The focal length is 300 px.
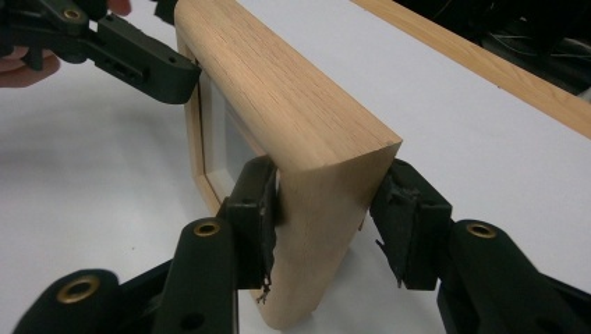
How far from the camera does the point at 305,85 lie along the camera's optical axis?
9.2 cm

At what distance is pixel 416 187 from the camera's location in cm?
7.8

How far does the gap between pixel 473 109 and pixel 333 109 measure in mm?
259

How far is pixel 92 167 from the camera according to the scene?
0.23 metres

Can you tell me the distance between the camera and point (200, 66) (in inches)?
4.72

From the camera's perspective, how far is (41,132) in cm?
24.5

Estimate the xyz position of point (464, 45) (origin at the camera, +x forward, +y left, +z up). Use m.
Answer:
(0.399, -0.225, 0.162)

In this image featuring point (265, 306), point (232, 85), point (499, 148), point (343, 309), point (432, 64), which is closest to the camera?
point (232, 85)

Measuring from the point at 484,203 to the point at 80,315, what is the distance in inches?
9.57

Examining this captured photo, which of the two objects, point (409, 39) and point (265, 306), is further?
point (409, 39)

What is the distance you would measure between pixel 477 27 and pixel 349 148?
1.80 m

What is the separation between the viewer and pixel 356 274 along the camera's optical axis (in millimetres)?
184

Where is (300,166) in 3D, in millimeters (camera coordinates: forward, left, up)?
(73, -1, 0)

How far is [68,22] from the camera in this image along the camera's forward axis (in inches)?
4.20

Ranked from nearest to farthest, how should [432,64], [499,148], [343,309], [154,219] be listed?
[343,309] < [154,219] < [499,148] < [432,64]

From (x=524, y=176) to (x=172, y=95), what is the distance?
0.26 metres

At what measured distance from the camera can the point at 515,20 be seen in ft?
5.45

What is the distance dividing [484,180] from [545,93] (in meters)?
0.20

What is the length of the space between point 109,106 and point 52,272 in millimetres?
148

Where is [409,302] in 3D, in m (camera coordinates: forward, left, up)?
(0.175, -0.066, -0.079)

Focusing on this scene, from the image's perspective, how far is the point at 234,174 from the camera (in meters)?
0.15

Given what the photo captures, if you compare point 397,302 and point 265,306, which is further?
point 397,302

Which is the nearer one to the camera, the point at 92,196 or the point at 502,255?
the point at 502,255
